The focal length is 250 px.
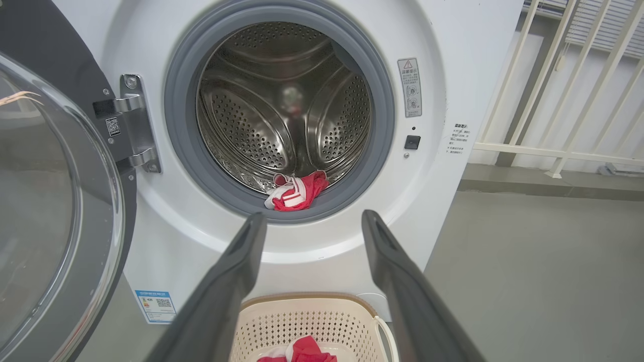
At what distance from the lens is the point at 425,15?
290 mm

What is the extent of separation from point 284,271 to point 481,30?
1.586ft

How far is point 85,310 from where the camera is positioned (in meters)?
0.208

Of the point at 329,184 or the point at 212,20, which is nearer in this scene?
the point at 212,20

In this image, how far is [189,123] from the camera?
0.360m

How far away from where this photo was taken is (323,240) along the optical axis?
0.465m

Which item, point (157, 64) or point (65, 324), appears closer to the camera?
point (65, 324)

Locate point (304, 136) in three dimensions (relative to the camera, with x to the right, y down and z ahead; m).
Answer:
(-0.055, -0.168, 0.718)

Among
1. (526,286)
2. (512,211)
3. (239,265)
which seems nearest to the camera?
(239,265)

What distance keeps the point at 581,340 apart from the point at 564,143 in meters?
1.287

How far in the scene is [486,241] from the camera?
3.173ft

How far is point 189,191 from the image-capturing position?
39.7cm

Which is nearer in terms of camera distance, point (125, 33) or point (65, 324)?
point (65, 324)

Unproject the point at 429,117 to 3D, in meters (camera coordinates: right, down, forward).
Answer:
(0.161, -0.116, 0.367)

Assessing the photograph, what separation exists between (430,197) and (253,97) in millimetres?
527

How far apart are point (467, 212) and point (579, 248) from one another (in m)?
0.436

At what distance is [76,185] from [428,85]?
17.25 inches

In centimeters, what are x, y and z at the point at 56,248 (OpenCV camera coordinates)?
(-27.3, 5.5, 23.6)

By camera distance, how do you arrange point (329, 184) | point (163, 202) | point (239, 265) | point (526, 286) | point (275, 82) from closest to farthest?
point (239, 265), point (163, 202), point (329, 184), point (275, 82), point (526, 286)

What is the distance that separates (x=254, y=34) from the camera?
1.981ft

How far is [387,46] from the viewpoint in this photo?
1.044 feet

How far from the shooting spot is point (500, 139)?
4.833 ft

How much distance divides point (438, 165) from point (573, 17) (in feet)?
4.958
